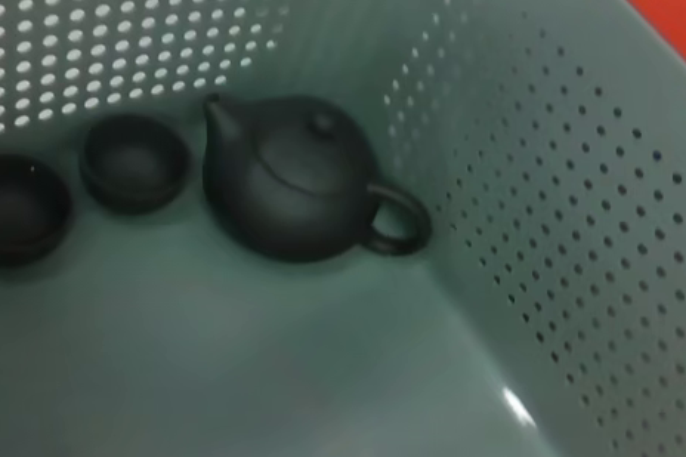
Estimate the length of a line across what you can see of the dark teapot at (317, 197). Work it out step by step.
Physical span ≈ 7.4 cm
Edge pixels: (317, 99), (317, 259)
Span in the image = 259 − 99 = 160 px
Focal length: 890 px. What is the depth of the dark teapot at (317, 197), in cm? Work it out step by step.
Distance = focal length × physical span ÷ span in the image = 890 × 7.4 ÷ 160 = 41.2 cm
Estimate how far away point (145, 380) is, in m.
0.357
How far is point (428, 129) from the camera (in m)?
0.397
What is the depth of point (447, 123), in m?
0.386
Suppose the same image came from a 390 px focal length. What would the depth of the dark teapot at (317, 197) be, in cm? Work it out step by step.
Distance = focal length × physical span ÷ span in the image = 390 × 7.4 ÷ 160 = 18.0 cm
